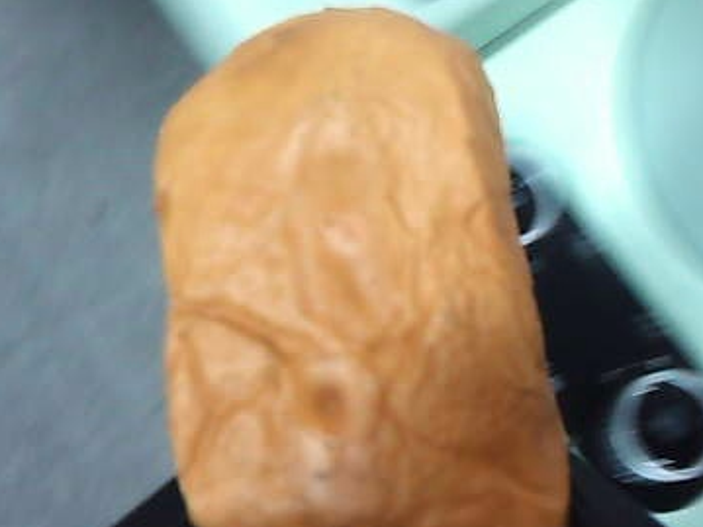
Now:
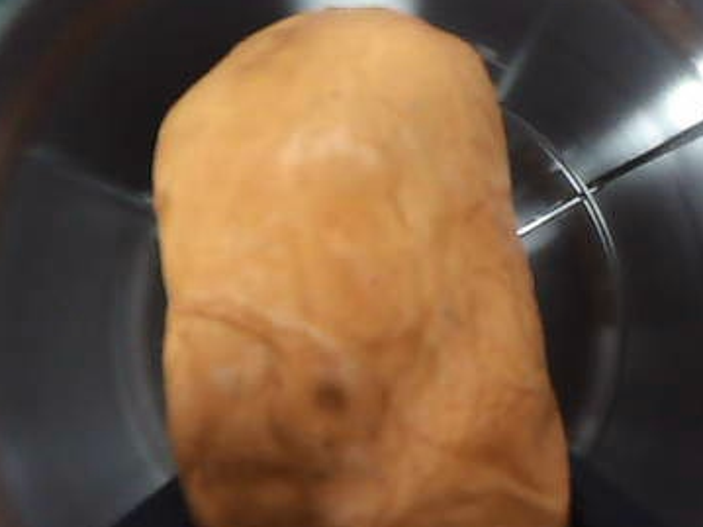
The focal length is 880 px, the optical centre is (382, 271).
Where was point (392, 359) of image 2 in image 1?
moved
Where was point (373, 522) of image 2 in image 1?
moved
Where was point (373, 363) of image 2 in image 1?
moved
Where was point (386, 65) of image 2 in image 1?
moved
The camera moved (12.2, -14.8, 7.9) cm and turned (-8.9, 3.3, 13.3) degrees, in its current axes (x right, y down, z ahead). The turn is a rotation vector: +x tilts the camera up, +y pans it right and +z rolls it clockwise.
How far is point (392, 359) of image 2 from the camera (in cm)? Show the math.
In image 1: it moved, so can't triangulate
Estimated depth ≈ 9.6 cm
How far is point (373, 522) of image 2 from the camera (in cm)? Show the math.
In image 1: it moved, so can't triangulate
Estimated depth ≈ 9.4 cm
